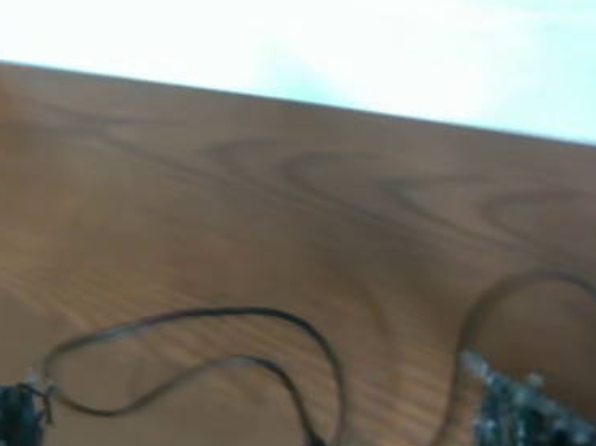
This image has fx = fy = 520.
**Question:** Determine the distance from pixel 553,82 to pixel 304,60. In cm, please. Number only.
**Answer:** 24.6

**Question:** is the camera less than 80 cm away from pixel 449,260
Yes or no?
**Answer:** Yes

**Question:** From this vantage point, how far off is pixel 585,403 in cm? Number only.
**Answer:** 38.7

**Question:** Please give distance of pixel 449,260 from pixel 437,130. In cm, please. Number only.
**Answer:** 16.6

